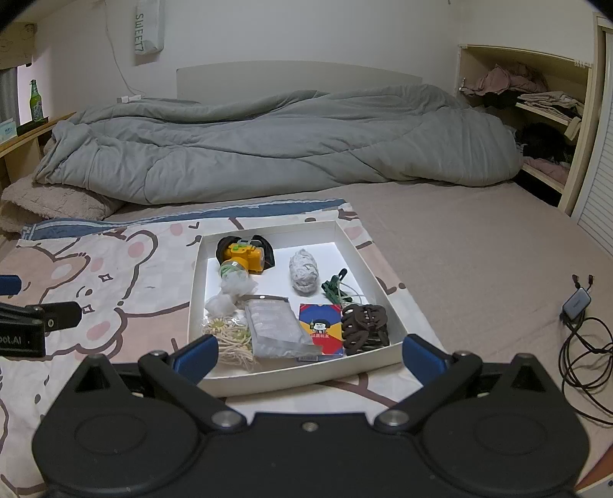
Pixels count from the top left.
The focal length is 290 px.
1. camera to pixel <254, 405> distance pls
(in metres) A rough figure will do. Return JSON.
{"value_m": 0.31}
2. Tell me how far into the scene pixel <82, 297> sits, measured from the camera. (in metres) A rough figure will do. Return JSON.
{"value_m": 0.43}
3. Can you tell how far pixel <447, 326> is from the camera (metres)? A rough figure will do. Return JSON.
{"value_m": 0.43}
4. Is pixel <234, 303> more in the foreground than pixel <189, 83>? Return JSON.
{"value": true}
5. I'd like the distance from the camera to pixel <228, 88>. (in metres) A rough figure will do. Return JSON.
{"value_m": 1.05}
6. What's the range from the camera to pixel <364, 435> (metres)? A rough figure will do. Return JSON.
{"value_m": 0.05}
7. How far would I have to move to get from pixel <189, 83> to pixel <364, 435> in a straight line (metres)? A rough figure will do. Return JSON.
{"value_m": 1.39}
